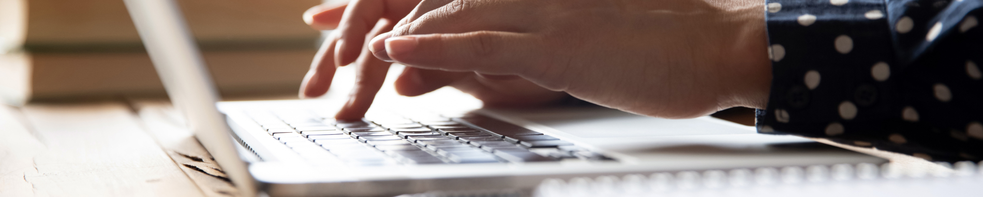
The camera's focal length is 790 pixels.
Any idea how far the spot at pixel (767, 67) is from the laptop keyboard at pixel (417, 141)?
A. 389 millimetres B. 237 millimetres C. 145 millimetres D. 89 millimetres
C
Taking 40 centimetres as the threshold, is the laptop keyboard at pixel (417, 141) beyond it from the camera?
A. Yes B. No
B
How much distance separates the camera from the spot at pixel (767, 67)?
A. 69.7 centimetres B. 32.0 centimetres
B
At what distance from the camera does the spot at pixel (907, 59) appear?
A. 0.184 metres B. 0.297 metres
B
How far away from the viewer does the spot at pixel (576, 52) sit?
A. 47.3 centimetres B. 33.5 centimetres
B
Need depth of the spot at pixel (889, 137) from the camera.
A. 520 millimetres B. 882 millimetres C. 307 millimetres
C
